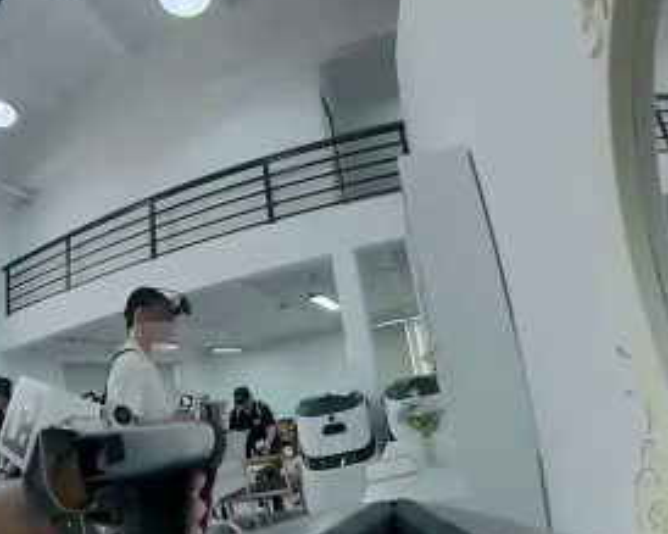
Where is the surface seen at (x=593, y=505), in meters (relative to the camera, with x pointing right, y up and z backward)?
(0.491, -0.452, -0.501)

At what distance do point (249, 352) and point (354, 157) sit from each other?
3.25 metres

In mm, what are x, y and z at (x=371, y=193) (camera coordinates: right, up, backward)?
(366, 734, -3672)

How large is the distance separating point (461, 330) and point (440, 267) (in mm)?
217

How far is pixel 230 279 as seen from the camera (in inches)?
149.56

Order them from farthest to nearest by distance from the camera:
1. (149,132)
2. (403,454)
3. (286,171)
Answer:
1. (149,132)
2. (286,171)
3. (403,454)

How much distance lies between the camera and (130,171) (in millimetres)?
4437

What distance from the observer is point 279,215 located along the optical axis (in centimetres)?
384.6

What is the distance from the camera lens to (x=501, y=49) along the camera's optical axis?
2.158ft

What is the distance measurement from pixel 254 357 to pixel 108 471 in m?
5.44

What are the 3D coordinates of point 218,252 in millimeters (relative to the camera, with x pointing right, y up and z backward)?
(-1222, 167, -3908)

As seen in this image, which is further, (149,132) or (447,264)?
(149,132)

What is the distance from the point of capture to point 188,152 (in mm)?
4284

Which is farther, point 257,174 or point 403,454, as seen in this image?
point 257,174

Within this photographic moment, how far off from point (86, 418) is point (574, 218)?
2.082 feet

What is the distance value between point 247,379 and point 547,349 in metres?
5.16

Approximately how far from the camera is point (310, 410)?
2501 millimetres

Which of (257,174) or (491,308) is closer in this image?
(491,308)

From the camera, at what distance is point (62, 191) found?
4731 mm

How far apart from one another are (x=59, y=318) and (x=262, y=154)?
11.045 ft

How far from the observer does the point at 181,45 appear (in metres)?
4.47

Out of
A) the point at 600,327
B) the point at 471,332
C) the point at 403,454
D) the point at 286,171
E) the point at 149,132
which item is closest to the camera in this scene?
the point at 600,327

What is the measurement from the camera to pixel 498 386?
3.325ft
